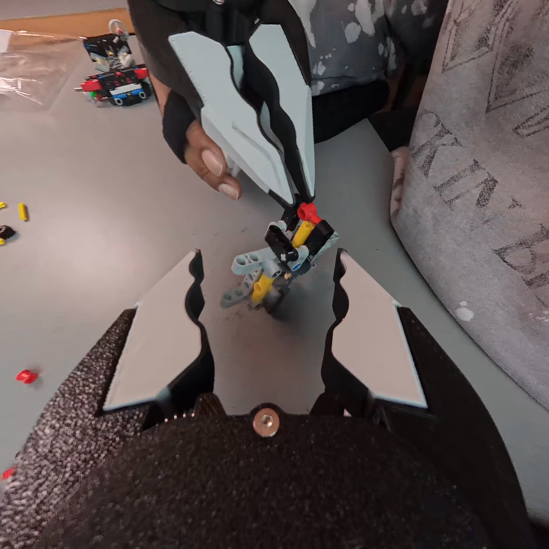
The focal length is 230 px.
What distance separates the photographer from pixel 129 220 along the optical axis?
22.8 cm

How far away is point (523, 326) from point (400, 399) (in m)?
0.146

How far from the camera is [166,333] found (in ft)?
0.258

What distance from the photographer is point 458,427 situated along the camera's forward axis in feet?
0.179

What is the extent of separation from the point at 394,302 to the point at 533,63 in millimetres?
143

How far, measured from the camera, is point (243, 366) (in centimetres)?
16.3

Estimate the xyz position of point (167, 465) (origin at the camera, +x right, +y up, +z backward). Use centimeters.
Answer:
(-2.1, -3.7, -4.5)

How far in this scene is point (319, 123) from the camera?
0.267 m

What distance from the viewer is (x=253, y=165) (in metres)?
0.119

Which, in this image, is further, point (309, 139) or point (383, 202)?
point (383, 202)

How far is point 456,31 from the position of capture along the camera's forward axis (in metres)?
0.150

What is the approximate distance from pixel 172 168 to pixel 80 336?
19.1 cm

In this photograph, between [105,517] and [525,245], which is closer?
[105,517]

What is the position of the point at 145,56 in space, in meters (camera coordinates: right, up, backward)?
(-0.065, 0.110, -0.116)

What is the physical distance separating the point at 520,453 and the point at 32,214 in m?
0.437

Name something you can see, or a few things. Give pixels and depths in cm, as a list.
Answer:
- part-built chassis (115,77): 30.1 cm
- grey table (89,166): 26.6 cm

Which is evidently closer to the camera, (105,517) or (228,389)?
(105,517)

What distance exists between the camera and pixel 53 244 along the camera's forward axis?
216 mm
